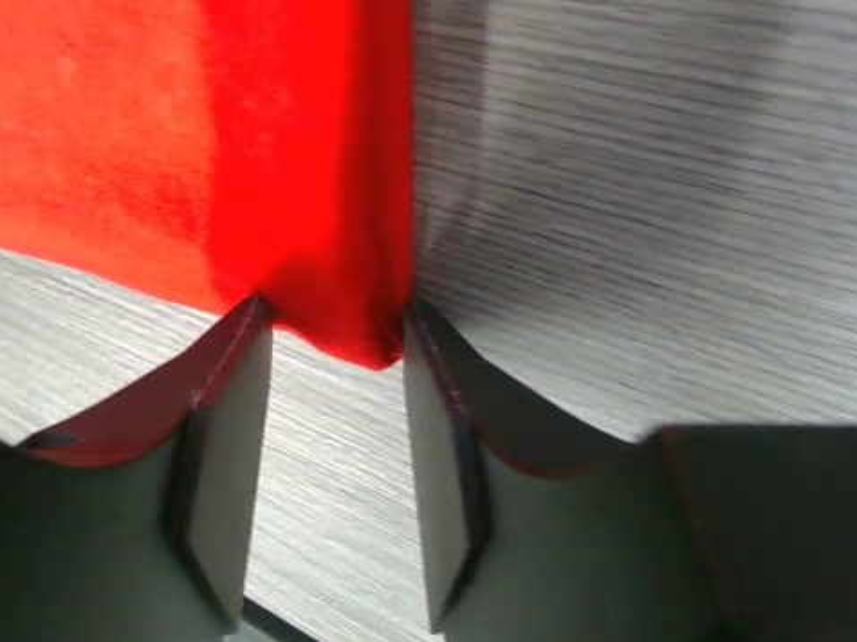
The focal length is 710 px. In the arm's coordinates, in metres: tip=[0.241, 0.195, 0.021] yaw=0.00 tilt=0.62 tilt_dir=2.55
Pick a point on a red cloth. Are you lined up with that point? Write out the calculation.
Red cloth: pixel (89, 33)
Going straight down, the gripper lands at: (334, 315)
Gap right in the picture ≈ -0.060 m
Gap up in the picture ≈ 0.051 m
Picture right, in the arm's axes = (cos(yaw), sin(yaw)) = (cos(0.00), sin(0.00)) = (1.000, 0.000)
Picture up, in the arm's axes = (-sin(yaw), cos(yaw)) = (0.000, 1.000)
Move = gap right × picture right + gap up × picture up = -0.060 × (1.000, 0.000) + 0.051 × (0.000, 1.000) = (-0.060, 0.051) m
Target = tip + move = (0.241, 0.195) + (-0.060, 0.051) = (0.181, 0.246) m
Distance to move = √((-0.060)² + 0.051²) = 0.079 m
Lined up (within 0.02 m)? 0.079 ≥ 0.02, so no
